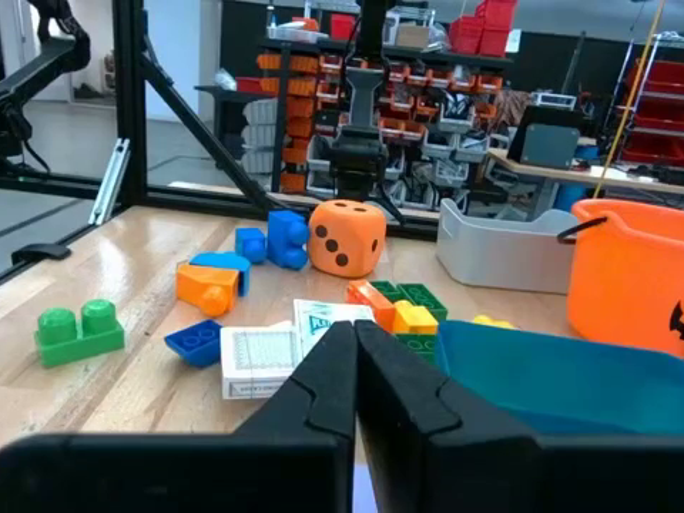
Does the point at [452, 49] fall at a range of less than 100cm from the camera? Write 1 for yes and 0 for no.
0
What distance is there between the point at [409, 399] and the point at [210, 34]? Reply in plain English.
Roughly 549.9cm in a straight line.
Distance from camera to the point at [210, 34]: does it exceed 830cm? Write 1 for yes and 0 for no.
0
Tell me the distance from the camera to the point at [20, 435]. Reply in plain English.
It's roughly 27.6cm from the lens.
